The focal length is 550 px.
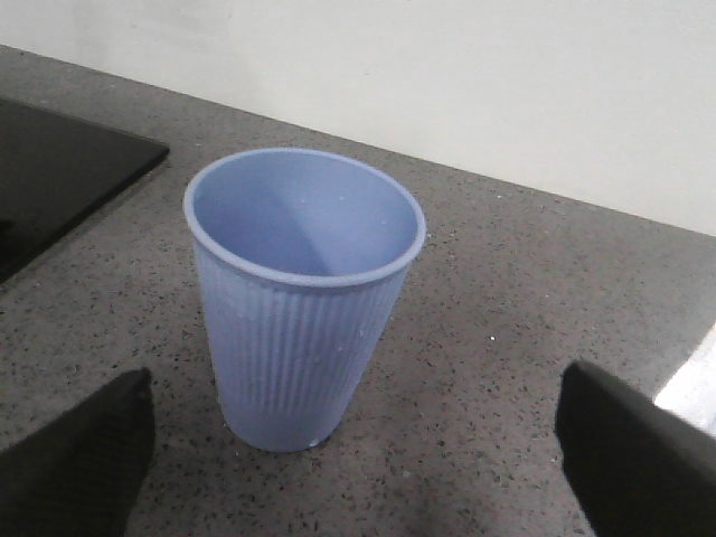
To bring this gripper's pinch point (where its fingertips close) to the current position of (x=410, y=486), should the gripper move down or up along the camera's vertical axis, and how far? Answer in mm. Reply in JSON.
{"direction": "down", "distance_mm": 65}

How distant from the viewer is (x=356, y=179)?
222mm

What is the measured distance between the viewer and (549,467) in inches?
9.94

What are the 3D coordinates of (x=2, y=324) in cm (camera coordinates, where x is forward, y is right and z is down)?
(26.5, -17.2, 3.3)

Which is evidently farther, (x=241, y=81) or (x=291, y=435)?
(x=241, y=81)

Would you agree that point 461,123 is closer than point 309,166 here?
No

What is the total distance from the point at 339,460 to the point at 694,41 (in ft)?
1.17

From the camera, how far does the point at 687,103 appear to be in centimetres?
39.5

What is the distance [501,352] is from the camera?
306mm

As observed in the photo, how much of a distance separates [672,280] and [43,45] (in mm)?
567

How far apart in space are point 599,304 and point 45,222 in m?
0.34

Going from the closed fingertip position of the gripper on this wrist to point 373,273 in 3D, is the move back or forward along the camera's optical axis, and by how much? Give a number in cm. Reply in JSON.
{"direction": "forward", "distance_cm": 5.1}

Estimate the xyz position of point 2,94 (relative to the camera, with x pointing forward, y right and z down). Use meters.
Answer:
(0.443, -0.289, -0.130)

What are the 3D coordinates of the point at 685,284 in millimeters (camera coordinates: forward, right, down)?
(391, 229, 20)

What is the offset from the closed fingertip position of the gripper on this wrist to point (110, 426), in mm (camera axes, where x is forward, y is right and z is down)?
(-22, -44, -3)

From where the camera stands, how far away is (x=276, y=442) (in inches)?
8.98

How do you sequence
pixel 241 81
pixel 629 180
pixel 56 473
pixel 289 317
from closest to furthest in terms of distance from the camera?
pixel 56 473 → pixel 289 317 → pixel 629 180 → pixel 241 81

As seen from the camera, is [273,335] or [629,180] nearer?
[273,335]

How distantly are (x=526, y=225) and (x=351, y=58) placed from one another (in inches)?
7.50

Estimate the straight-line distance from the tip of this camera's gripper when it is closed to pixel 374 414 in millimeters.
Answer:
148

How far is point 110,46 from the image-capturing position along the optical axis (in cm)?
49.1

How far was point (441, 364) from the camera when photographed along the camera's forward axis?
0.956 ft

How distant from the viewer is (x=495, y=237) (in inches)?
15.64

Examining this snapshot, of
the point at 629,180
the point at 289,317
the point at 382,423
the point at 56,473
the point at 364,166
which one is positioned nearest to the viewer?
the point at 56,473

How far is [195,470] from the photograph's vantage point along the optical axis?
0.730 feet

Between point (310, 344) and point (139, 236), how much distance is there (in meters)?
0.20

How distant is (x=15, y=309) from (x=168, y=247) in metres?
0.09
